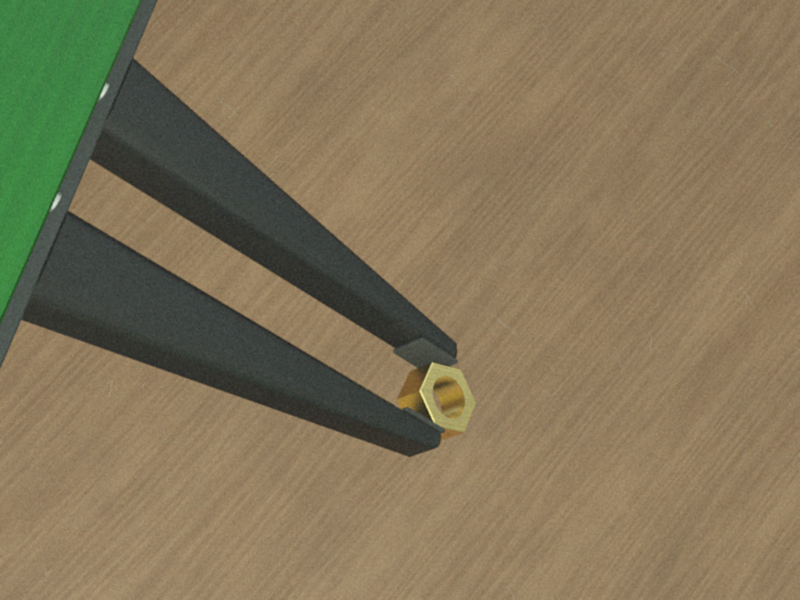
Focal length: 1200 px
Q1. depth of the nut located at (448, 395)
1) 111.6 cm 2) 62.9 cm 3) 35.5 cm
A1. 3

Q2. What's the depth to point (164, 13)?
1) 196.8 cm 2) 132.0 cm 3) 88.5 cm 4) 59.4 cm
A2. 4

Q3. How far is the nut located at (448, 395) away from point (164, 13)?
1) 136.4 cm 2) 52.0 cm 3) 32.1 cm 4) 84.2 cm
A3. 3

Q4. From this vantage point, how far off is point (217, 233)?
1) 66.6 cm 2) 138.5 cm 3) 32.0 cm 4) 15.4 cm
A4. 3

